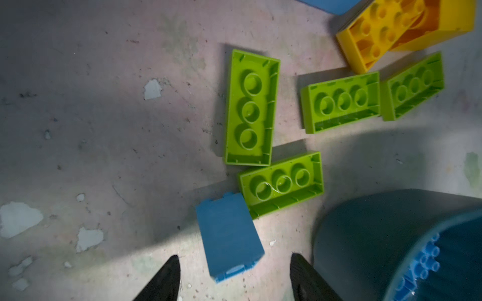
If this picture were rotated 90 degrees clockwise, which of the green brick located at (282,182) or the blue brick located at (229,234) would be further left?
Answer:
the blue brick
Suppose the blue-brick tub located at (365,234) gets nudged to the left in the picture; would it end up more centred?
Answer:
yes
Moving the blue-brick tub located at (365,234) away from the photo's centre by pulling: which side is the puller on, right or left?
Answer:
right
